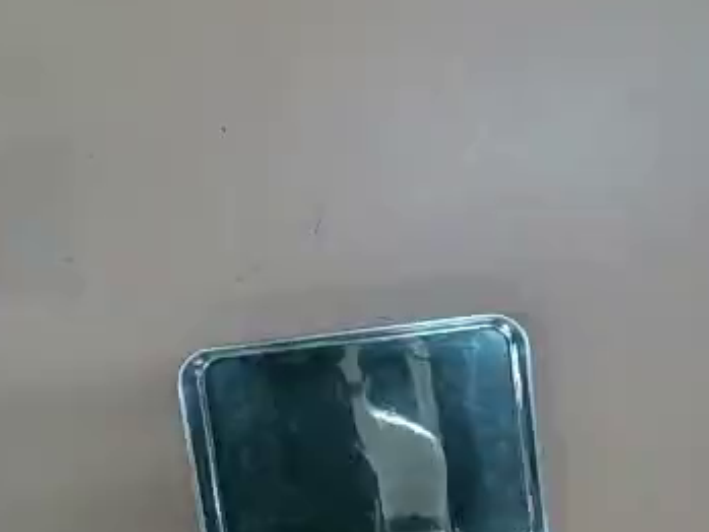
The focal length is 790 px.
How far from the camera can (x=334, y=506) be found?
601mm

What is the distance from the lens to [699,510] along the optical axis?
0.587 meters

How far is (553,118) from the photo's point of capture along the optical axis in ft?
1.924

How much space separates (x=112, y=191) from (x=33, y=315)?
0.115 metres

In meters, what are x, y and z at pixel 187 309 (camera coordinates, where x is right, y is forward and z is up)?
(-0.127, 0.612, -0.034)

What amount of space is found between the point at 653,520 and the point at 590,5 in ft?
1.299

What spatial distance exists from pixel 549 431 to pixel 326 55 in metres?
0.331

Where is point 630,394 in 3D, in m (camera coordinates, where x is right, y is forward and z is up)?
(0.213, 0.589, -0.099)

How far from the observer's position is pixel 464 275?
0.596 m

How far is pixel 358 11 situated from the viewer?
1.951 ft

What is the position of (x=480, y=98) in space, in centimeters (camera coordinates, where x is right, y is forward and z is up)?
(9.4, 59.0, 12.4)

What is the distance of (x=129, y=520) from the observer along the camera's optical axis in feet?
2.038

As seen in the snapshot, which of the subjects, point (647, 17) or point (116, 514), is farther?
point (116, 514)

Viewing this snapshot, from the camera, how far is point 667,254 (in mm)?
583

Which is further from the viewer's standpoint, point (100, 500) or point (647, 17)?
point (100, 500)

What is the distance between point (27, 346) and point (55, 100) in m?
0.189

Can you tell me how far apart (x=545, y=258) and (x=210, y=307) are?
25.8 centimetres

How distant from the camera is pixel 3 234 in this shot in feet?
2.036

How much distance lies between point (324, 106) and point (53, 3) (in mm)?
215

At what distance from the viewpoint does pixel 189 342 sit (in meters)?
0.613
